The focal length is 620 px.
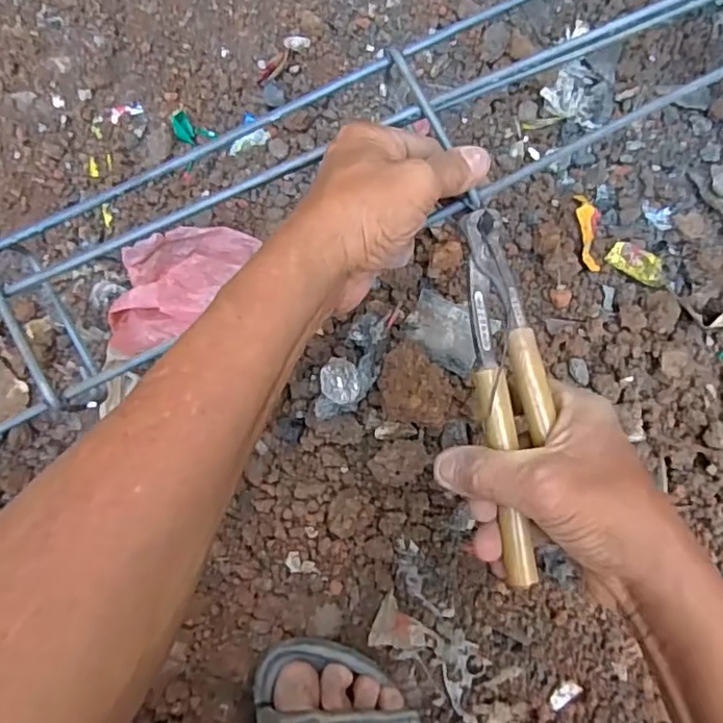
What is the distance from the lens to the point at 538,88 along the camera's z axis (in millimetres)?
591

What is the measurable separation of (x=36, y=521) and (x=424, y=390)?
1.192 feet

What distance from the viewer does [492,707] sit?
0.562 m

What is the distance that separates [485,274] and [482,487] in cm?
12.7

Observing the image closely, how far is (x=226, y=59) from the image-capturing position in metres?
0.599

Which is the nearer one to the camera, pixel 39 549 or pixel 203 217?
pixel 39 549

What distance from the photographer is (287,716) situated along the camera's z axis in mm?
516

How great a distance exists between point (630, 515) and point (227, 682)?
0.397m

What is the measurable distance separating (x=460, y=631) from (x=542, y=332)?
0.265 meters

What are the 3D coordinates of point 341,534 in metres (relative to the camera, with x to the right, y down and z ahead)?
(-0.016, 0.148, 0.554)

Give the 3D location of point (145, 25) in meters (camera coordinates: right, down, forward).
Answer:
(-0.215, -0.336, 0.599)

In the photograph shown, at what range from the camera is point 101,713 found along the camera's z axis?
0.219m

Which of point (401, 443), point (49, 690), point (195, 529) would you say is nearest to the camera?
point (49, 690)

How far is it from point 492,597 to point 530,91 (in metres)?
0.476

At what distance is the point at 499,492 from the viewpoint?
340 millimetres

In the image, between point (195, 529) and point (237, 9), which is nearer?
point (195, 529)

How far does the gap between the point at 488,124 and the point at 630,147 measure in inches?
5.40

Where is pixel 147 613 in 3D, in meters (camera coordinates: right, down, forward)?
(-0.075, 0.088, 0.231)

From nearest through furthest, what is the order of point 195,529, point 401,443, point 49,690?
point 49,690 < point 195,529 < point 401,443

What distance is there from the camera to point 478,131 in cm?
59.7

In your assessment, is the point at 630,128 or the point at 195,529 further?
the point at 630,128

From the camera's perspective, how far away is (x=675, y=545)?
0.314 metres

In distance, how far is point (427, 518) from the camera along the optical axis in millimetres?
555
